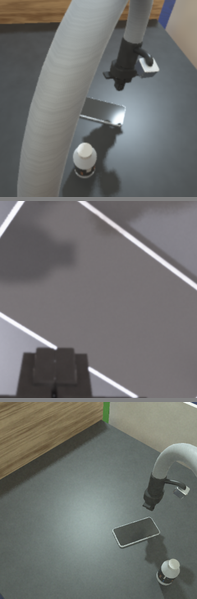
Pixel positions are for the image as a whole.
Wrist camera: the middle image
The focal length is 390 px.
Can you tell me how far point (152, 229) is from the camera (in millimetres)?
214

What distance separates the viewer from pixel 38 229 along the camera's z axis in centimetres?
19.3

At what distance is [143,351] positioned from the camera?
8.90 inches

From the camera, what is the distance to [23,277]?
19.8 centimetres

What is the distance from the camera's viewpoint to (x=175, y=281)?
21.7 centimetres

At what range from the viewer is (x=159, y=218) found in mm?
213
